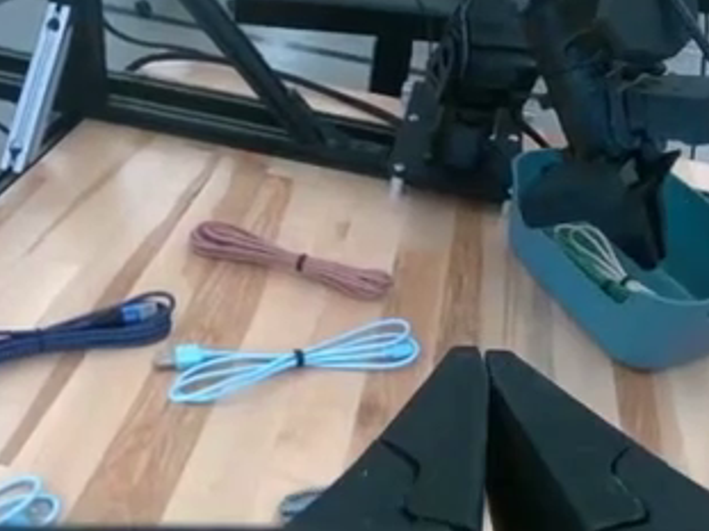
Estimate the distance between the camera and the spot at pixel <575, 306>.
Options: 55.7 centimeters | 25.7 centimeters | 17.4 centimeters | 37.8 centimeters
55.7 centimeters
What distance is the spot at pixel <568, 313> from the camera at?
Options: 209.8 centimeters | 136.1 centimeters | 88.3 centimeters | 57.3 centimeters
57.3 centimeters
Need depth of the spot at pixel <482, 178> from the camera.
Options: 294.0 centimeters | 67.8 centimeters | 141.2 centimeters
67.8 centimeters
